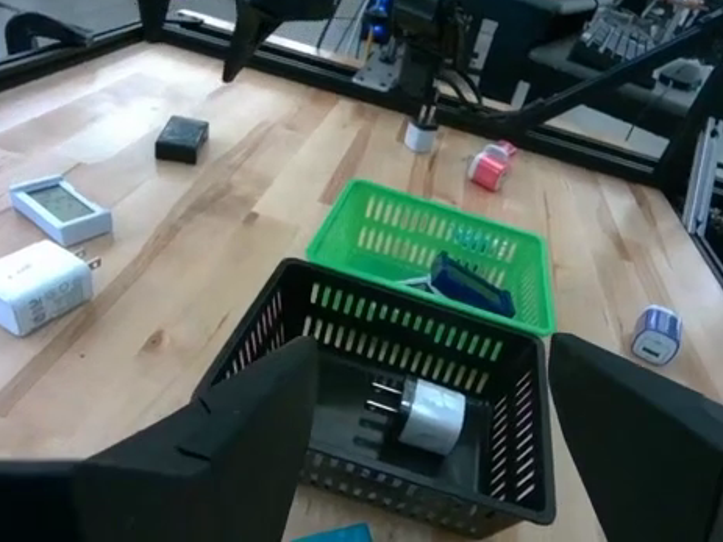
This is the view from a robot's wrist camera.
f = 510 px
Query: In a depth image where larger numbers mean farther from the camera, which would have the larger value, the black block at x=183, y=136 or the white charger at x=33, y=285?
[1] the white charger
[2] the black block
Result: 2
Query: Suppose the white charger gets nudged to the left in the picture; would it end up more centred?
[1] yes
[2] no
Result: 2
Query: Is the white charger closer to the image's left edge than to its right edge?
[1] no
[2] yes
Result: 2
Query: Seen from the wrist camera, if the arm fetches the black block at x=183, y=136 and brings it back to the gripper's starting point, is the trip out a move to the left?
[1] yes
[2] no
Result: 1
Query: If something moved straight from the lens to each object at the same pace, which trip, to the white charger or the black block at x=183, y=136, would be quicker?
[1] the black block
[2] the white charger
Result: 2
